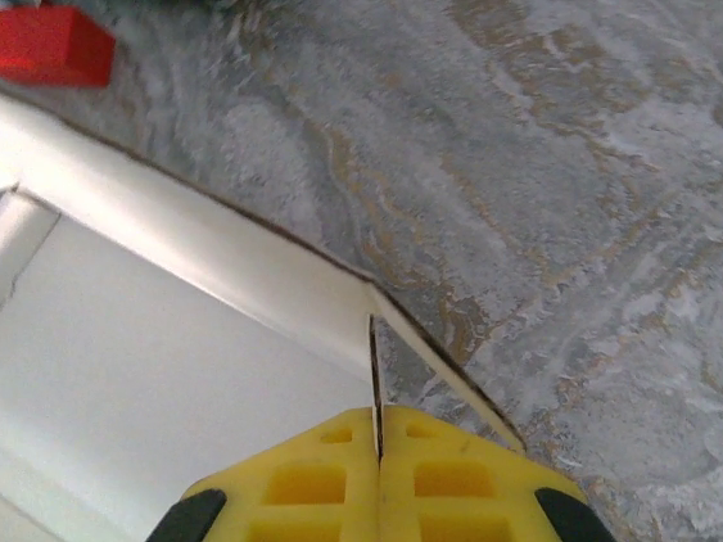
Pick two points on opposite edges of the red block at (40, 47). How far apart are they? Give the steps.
Physical size ≈ 4.1 cm
Endpoints: (39, 84), (42, 7)
Size in the image = sqrt((42 - 39)^2 + (84 - 7)^2) = 77 px
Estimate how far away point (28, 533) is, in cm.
23.0
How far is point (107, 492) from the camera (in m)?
0.233
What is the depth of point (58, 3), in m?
0.278
